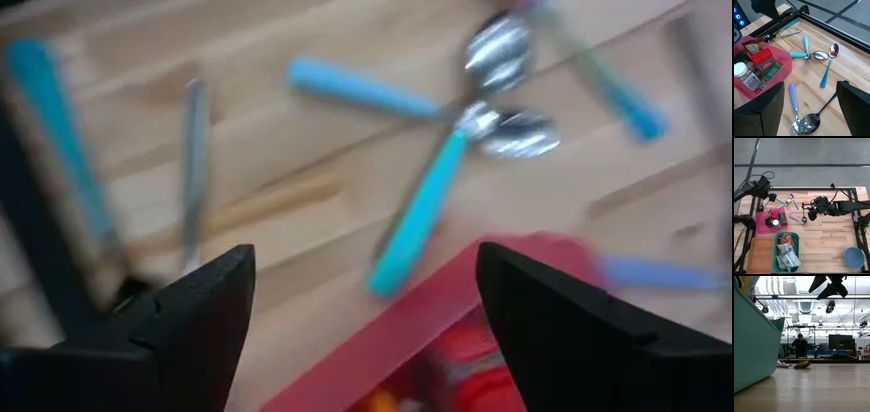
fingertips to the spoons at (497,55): 89 millimeters to the right, 47 millimeters up and 161 millimeters forward
